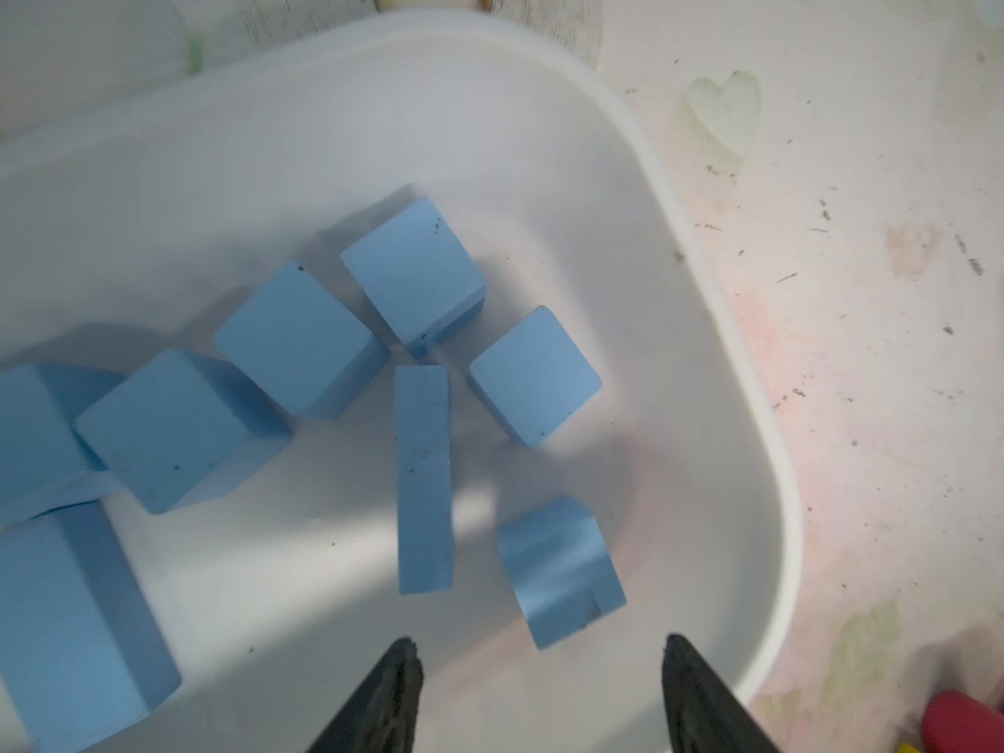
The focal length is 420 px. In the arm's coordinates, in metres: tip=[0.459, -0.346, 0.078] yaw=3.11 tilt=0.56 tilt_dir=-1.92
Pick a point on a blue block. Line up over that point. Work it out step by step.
Blue block: at (56, 605)
Spot straight below the gripper: (521, 598)
Gap right in the image ~ -0.125 m
Gap up in the image ~ 0.001 m
Image right, in the arm's axes = (cos(yaw), sin(yaw)) = (cos(3.11), sin(3.11)) = (-1.000, 0.032)
Image up, in the arm's axes = (-sin(yaw), cos(yaw)) = (-0.032, -1.000)
Move = gap right * image right + gap up * image up = -0.125 * (-1.000, 0.032) + 0.001 * (-0.032, -1.000) = (0.125, -0.005) m
New position = tip + move = (0.459, -0.346) + (0.125, -0.005) = (0.584, -0.351) m
Length of the move = sqrt(0.125**2 + (-0.005)**2) = 0.125 m
Lined up to begin with (within 0.02 m)? 0.125 >= 0.02, so no
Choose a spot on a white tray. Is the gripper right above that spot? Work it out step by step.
White tray: at (399, 123)
Spot straight below the gripper: (521, 598)
Gap right in the image ~ -0.034 m
Gap up in the image ~ 0.119 m
Image right, in the arm's axes = (cos(yaw), sin(yaw)) = (cos(3.11), sin(3.11)) = (-1.000, 0.032)
Image up, in the arm's axes = (-sin(yaw), cos(yaw)) = (-0.032, -1.000)
Move = gap right * image right + gap up * image up = -0.034 * (-1.000, 0.032) + 0.119 * (-0.032, -1.000) = (0.030, -0.120) m
New position = tip + move = (0.459, -0.346) + (0.030, -0.120) = (0.489, -0.466) m
Length of the move = sqrt(0.030**2 + (-0.120)**2) = 0.124 m
Lined up (within 0.02 m)? 0.124 >= 0.02, so no
